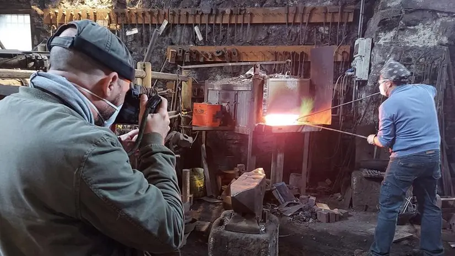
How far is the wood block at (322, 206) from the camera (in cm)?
480.5
